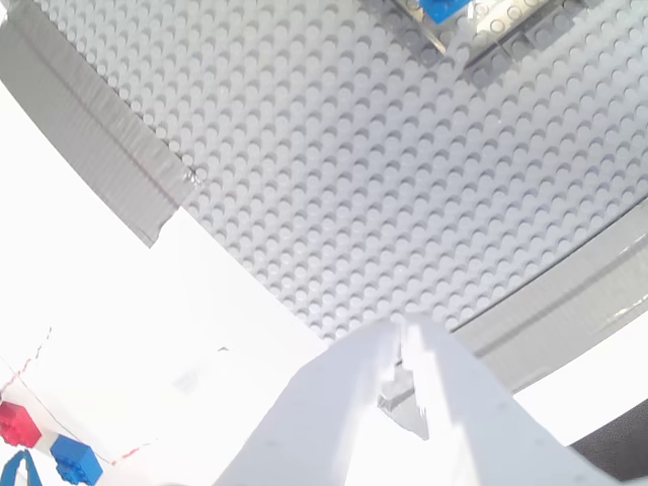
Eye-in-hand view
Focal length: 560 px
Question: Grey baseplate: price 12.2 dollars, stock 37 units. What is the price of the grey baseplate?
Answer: 12.2 dollars

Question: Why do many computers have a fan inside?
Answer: The fan moves air through the computer to keep its parts from overheating.

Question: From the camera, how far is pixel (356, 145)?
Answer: 19.8 cm

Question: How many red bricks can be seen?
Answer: There is one red brick.

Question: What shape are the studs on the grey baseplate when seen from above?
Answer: Round

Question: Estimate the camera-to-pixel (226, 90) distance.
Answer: 19.7 cm

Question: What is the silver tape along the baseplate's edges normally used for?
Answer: It is normally used to stick things down or hold them in place.

